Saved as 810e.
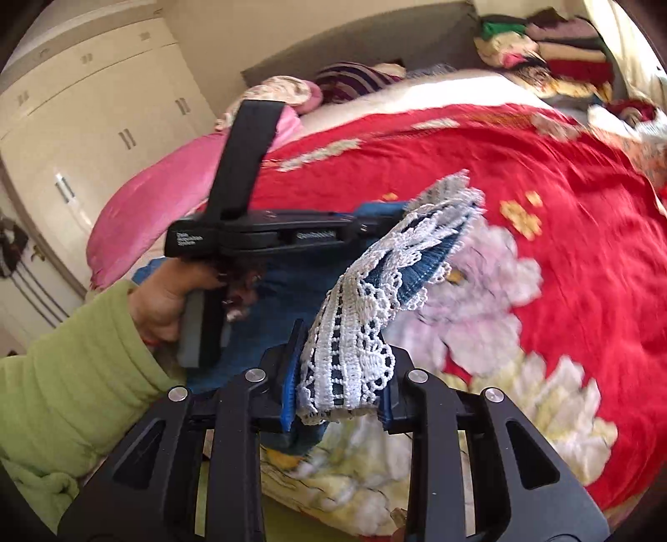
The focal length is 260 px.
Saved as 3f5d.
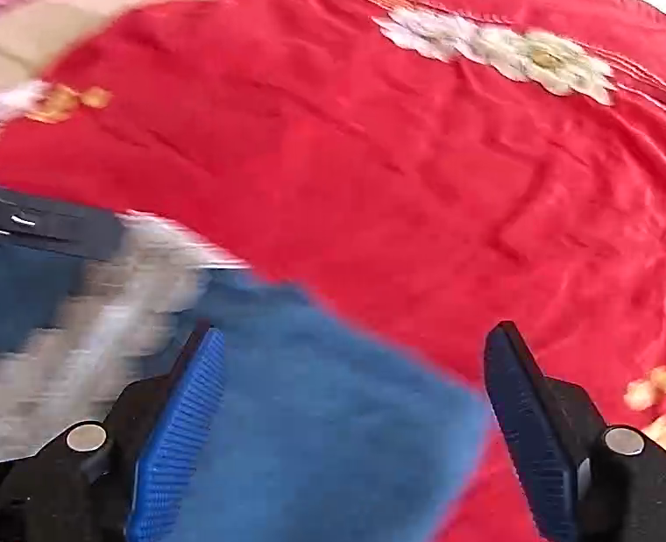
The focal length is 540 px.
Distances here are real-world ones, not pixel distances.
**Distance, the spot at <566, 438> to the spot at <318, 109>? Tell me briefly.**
My estimate is 284 millimetres.

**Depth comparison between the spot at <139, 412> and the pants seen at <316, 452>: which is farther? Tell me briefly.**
The pants seen at <316, 452>, it's more distant.

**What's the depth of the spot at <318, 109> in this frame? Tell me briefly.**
Estimated at 327 millimetres.

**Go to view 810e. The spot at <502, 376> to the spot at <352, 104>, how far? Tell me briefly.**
They're about 1361 millimetres apart.

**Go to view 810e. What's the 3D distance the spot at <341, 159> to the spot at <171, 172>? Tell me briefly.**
The distance is about 669 millimetres.

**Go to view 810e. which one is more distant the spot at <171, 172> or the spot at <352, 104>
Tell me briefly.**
The farther one is the spot at <352, 104>.

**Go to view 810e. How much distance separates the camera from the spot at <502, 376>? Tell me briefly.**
Its depth is about 120 millimetres.

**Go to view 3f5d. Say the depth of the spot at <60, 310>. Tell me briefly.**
I'd say 210 millimetres.

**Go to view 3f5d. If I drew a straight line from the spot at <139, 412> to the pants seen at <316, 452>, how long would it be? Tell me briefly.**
The distance is about 102 millimetres.

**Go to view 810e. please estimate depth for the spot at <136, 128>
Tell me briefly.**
Looks like 1675 millimetres.

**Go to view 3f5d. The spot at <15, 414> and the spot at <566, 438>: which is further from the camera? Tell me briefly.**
The spot at <15, 414> is the more distant one.

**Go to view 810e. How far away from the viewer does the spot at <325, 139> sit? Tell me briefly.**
Looks like 634 millimetres.

